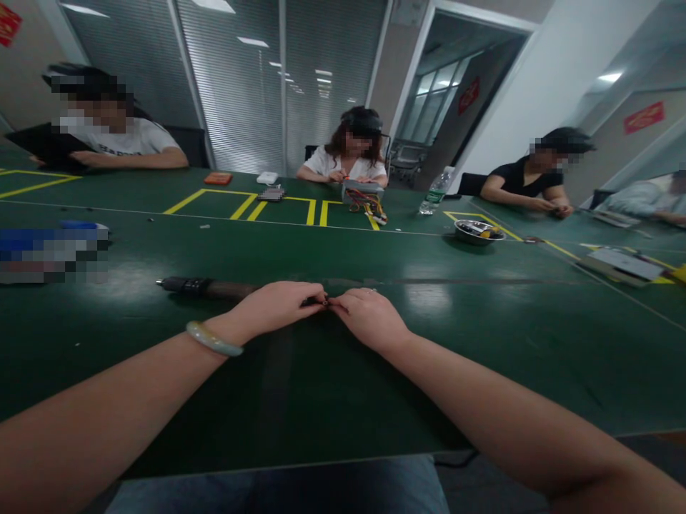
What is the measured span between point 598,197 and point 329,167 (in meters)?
2.182

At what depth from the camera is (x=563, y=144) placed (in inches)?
40.00

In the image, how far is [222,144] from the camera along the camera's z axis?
253.9cm

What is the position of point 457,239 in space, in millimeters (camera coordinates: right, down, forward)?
(380, -77, 723)

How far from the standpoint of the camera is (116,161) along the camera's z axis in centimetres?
83.9

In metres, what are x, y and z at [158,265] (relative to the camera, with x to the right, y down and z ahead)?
(-0.355, 0.023, 0.432)

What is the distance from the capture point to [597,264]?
634 millimetres

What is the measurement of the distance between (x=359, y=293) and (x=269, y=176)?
91.3 cm

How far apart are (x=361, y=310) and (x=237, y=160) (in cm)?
322.9

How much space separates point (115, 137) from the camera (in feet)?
3.341

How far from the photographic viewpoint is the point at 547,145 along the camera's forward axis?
108.8 centimetres

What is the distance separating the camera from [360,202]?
0.799 meters

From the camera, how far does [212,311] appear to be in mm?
364

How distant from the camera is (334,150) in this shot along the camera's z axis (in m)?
1.123

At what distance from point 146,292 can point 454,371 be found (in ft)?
1.560

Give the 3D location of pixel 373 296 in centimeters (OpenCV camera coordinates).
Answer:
(4.4, 7.4, 31.2)
